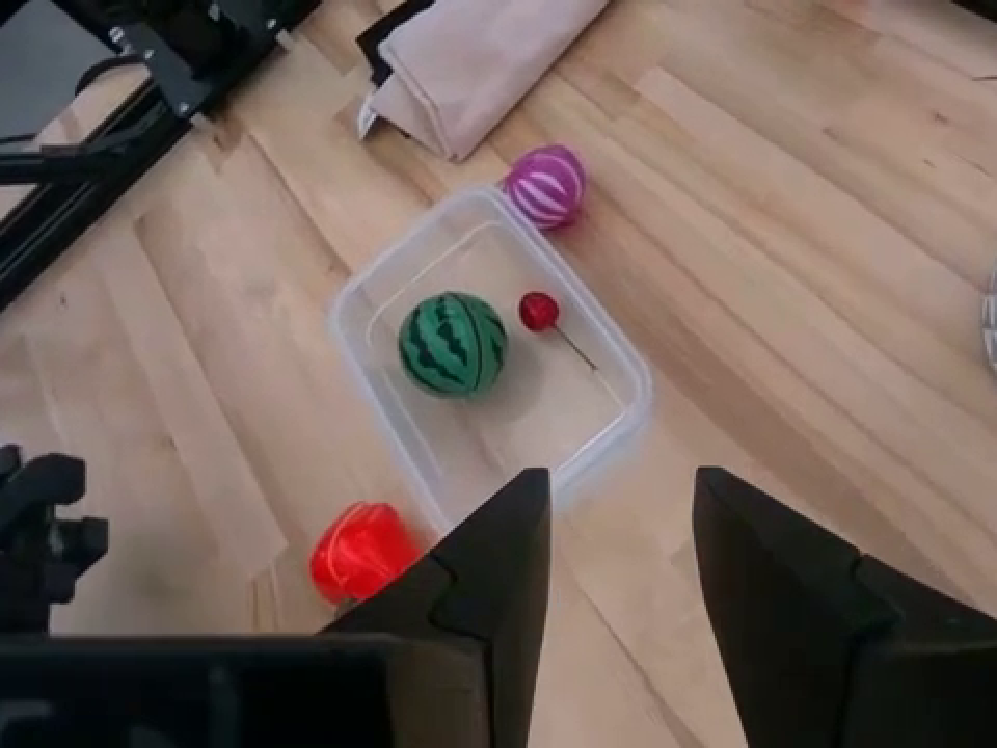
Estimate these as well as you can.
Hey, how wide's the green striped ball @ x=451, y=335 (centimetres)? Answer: 6
